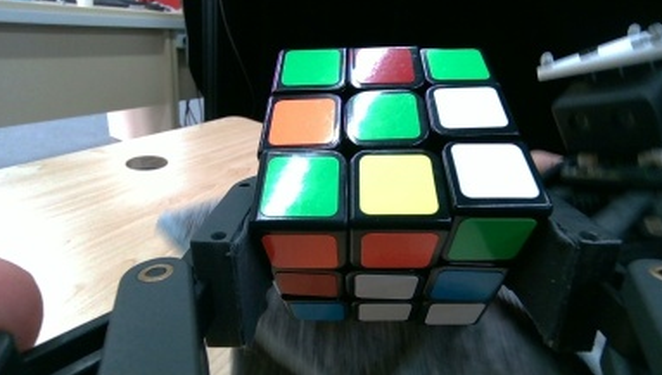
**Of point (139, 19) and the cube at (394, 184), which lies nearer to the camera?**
cube at (394, 184)

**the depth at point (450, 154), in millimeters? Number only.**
83

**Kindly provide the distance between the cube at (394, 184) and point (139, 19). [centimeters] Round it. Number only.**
179

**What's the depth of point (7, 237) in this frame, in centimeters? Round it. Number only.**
32

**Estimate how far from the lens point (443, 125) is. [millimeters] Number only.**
87

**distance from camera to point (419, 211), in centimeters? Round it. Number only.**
8

